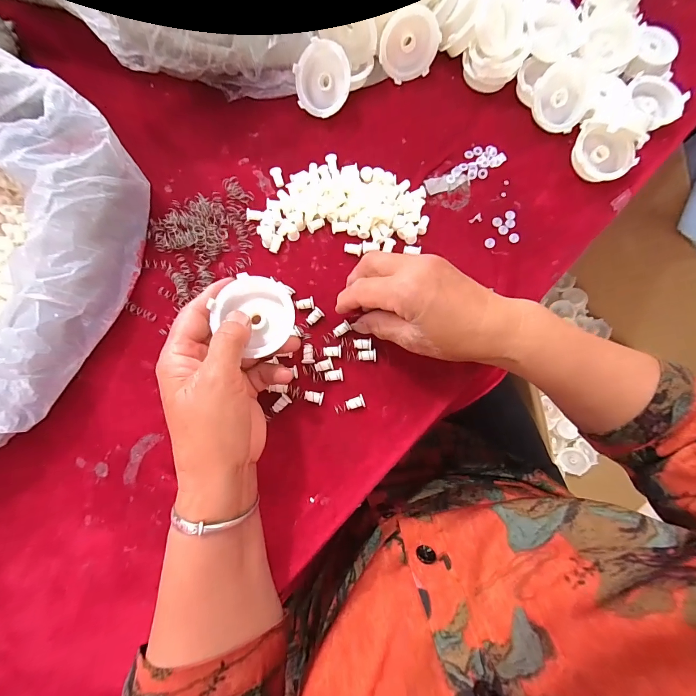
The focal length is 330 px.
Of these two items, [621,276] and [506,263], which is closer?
[506,263]

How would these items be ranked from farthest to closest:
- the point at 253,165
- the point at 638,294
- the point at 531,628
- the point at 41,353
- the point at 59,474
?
the point at 638,294
the point at 253,165
the point at 59,474
the point at 41,353
the point at 531,628

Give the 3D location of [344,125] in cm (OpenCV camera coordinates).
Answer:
(-0.3, -22.8, 33.6)

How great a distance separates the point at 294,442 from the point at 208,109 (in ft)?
1.15

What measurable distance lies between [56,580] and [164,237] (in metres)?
0.29

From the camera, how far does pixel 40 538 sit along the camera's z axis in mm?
259

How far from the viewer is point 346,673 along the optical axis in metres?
0.18

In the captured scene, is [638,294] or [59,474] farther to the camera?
[638,294]

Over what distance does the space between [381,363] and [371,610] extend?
0.17m

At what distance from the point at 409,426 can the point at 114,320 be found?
0.27 m

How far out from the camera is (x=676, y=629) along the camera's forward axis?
137mm

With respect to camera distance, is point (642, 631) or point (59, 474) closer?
point (642, 631)

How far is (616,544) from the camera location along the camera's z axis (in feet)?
0.62

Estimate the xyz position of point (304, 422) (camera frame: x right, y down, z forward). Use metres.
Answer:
(-0.037, 0.064, 0.281)

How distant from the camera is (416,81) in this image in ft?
1.16

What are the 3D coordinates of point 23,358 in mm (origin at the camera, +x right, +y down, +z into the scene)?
(-230, 7, 232)

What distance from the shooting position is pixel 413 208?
316 millimetres

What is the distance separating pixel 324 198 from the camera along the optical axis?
312mm

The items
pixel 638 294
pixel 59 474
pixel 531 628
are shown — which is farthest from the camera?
pixel 638 294

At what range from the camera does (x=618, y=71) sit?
0.34m

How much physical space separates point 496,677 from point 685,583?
10.2 centimetres

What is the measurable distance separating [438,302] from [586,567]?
17.2 centimetres

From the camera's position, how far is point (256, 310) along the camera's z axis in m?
0.24
